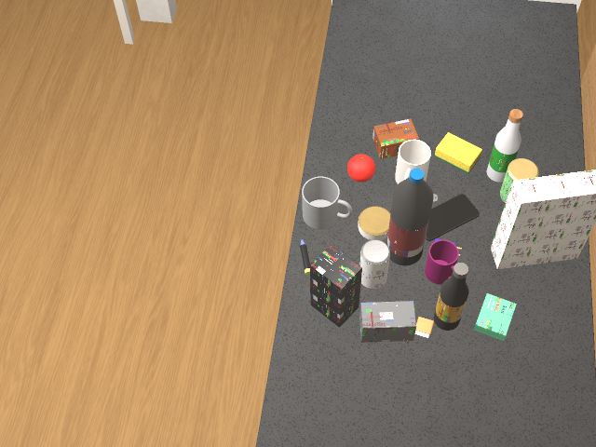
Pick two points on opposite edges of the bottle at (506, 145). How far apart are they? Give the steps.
True size ≈ 5.5 cm
Opposite edges: (495, 141), (517, 149)
Apparent size = √((517 - 495)² + (149 - 141)²) = 23 px
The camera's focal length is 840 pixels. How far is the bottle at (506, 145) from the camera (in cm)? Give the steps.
Distance from the camera = focal length × true size / apparent size = 840 × 5.5 / 23 = 200.9 cm
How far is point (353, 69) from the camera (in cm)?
235.3
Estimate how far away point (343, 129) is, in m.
2.24
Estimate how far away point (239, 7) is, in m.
3.69
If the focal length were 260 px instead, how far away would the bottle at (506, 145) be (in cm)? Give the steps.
Distance from the camera = focal length × true size / apparent size = 260 × 5.5 / 23 = 62.2 cm
